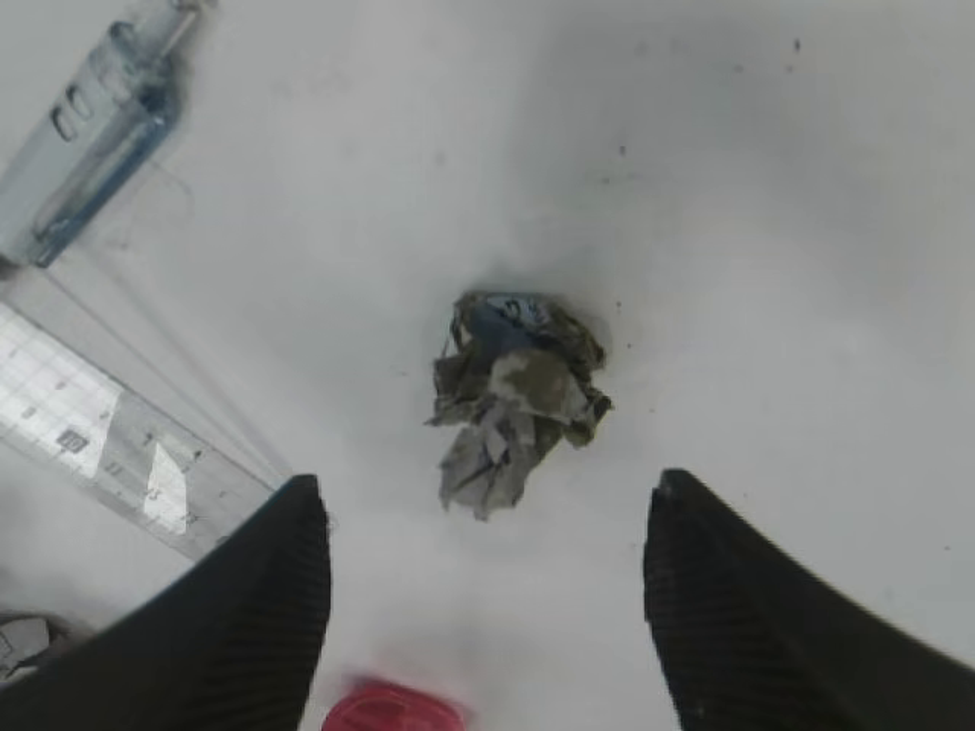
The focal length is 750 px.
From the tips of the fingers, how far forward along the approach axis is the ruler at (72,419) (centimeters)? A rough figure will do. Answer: 4
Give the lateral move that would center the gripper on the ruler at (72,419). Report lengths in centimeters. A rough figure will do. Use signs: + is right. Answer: -9
